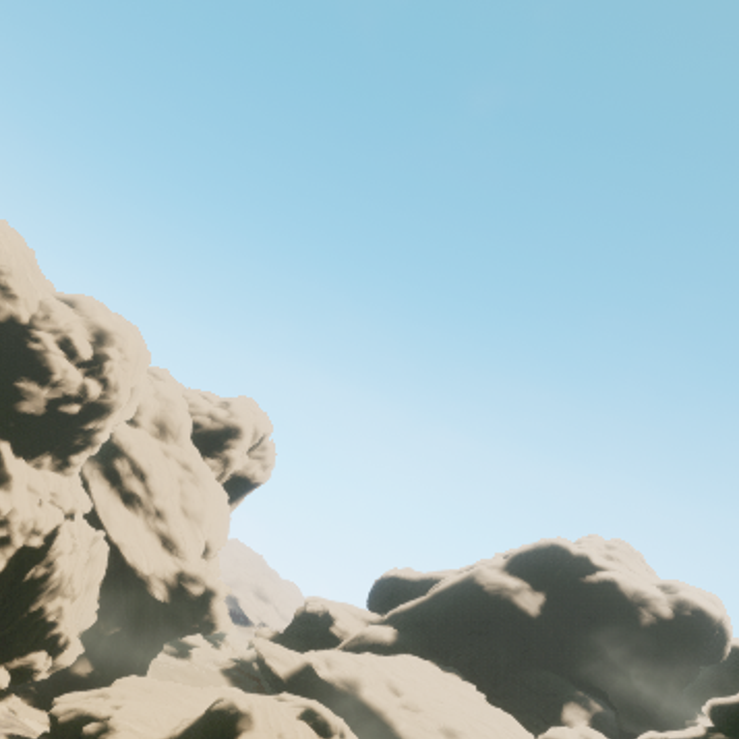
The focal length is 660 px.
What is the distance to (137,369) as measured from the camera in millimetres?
67885

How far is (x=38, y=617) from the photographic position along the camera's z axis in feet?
177

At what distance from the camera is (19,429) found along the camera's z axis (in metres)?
55.2

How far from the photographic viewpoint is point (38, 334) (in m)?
60.3

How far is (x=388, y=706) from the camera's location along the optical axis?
76142 mm

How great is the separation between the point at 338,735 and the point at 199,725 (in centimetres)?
1050

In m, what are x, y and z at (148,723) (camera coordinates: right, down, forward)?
(-16.03, 25.63, 43.38)

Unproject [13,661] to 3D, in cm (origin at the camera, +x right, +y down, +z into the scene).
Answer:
(-3184, 2609, 5249)

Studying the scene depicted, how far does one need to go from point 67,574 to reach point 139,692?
1240 centimetres

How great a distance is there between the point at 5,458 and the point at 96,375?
40.8ft

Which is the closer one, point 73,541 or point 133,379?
point 73,541

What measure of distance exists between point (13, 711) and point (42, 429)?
26007mm

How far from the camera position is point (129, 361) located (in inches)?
2633

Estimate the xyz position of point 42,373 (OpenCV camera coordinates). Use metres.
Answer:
(-30.47, 0.45, 57.76)

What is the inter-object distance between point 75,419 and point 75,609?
2043 cm

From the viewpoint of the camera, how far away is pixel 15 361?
5715cm

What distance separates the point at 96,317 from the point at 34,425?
50.3 feet

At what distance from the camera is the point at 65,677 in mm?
63818

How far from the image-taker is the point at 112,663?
68485 millimetres
